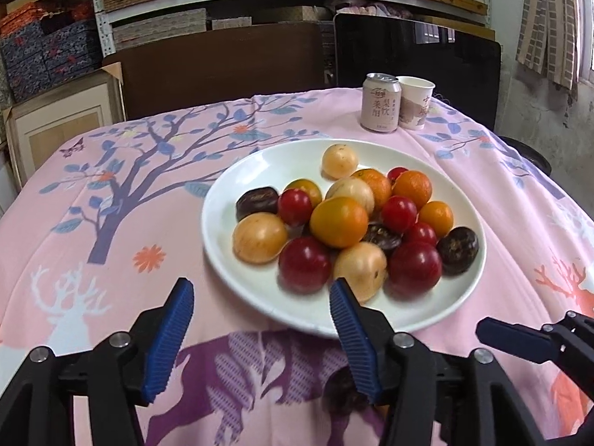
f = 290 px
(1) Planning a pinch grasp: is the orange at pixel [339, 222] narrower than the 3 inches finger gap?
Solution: Yes
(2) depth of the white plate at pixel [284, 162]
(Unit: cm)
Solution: 32.6 centimetres
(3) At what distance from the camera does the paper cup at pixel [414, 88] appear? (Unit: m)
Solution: 0.391 metres
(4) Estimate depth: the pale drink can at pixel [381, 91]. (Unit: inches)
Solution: 15.3 inches
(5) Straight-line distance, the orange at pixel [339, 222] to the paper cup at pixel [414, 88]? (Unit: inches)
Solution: 14.1 inches
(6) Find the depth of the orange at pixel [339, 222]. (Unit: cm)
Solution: 18.2 centimetres
